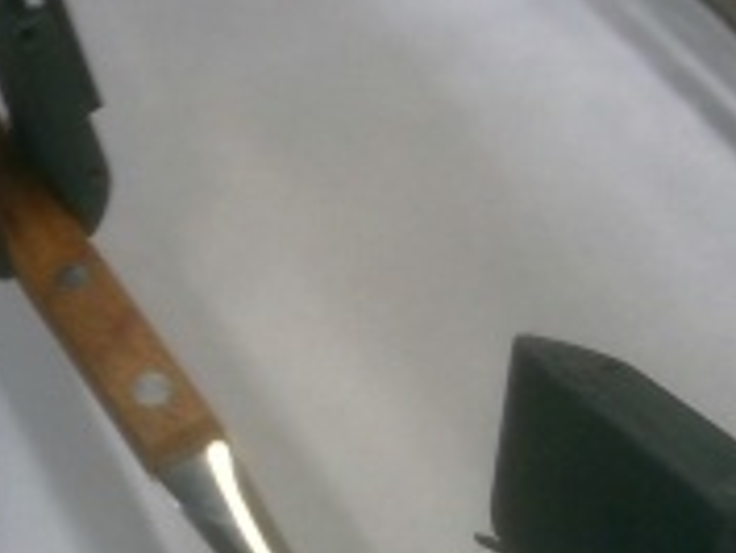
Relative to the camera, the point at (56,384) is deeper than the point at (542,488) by 8 centimeters.
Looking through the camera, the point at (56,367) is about 18 centimeters away.
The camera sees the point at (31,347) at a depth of 18 centimeters.
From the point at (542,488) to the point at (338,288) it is 11 centimeters.
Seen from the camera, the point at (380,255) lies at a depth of 21 centimeters.
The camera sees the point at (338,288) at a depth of 20 centimeters.
